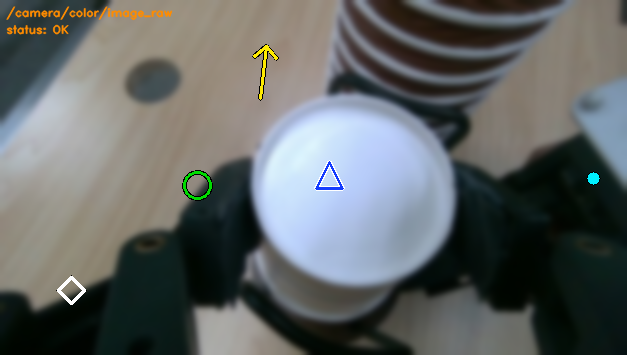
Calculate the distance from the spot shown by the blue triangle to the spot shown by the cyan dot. Approximately 0.118 m.
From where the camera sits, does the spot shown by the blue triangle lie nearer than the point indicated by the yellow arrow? yes
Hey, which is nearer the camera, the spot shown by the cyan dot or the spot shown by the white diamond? the spot shown by the cyan dot
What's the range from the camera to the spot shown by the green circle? 0.258 m, roughly.
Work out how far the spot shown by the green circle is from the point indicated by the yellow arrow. I get 0.151 m.
